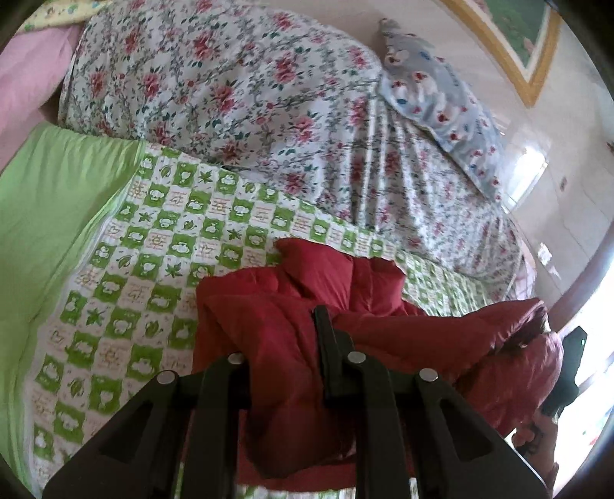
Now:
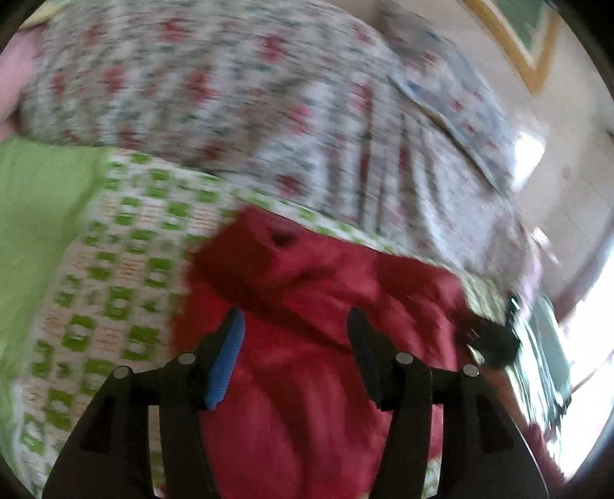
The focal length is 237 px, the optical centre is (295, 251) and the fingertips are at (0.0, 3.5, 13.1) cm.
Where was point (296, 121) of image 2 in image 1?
[301, 130]
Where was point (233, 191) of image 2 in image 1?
[246, 185]
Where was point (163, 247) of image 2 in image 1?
[185, 226]
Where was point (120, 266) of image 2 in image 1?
[148, 238]
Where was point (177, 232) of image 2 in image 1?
[197, 214]
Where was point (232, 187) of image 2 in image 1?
[246, 181]
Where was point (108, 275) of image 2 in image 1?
[137, 244]
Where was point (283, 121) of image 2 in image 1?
[290, 130]
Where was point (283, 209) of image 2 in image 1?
[286, 202]
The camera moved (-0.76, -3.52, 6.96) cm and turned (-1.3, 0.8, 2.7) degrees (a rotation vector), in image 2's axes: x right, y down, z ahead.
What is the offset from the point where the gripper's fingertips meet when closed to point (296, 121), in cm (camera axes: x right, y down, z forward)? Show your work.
In image 1: (301, 130)
Lens distortion: too large to triangulate
Depth ≈ 29.4 cm
Right of the camera ≈ 0.2 cm
Down from the camera ≈ -18.0 cm
From the fingertips = (right, down, depth) − fingertips = (0.2, -18.0, 29.4) − (0.0, 3.5, 13.1) = (0.2, -21.5, 16.3) cm
Between the fingers? no
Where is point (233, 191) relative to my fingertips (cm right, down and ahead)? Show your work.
In image 1: (246, 185)
Lens distortion: small
Without the rotation = (246, 185) rotated by (1.3, -0.8, -2.7) degrees = (239, 181)
Disparity in y = 181 − 191 = -10 px
Pixels from centre = 181 − 251 = -70 px
Depth = (focal length × move down − pixels from centre × move ahead) / disparity = (237 × (-3.52) − (-70) × 6.96) / (-10) = (-834.24 − (-487.2)) / (-10) = -347.04 / (-10) = 34.7 cm
Right of the camera ≈ -9.5 cm
Down from the camera ≈ -9.1 cm
From the fingertips = (right, down, depth) − fingertips = (-9.5, -9.1, 34.7) − (0.0, 3.5, 13.1) = (-9.5, -12.6, 21.6) cm
Between the fingers? no
